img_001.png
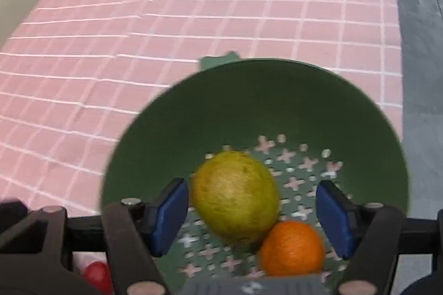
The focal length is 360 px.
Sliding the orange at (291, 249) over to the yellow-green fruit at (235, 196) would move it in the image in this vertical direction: up.
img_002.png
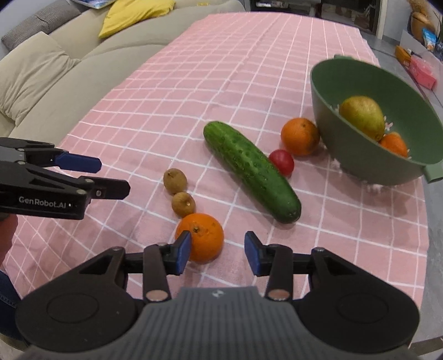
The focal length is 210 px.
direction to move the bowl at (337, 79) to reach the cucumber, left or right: left
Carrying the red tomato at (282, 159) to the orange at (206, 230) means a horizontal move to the left in the frame.
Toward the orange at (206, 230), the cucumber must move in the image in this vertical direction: down.
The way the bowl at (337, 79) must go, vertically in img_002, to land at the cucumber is down.
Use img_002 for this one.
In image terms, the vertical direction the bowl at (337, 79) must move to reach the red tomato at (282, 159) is down.
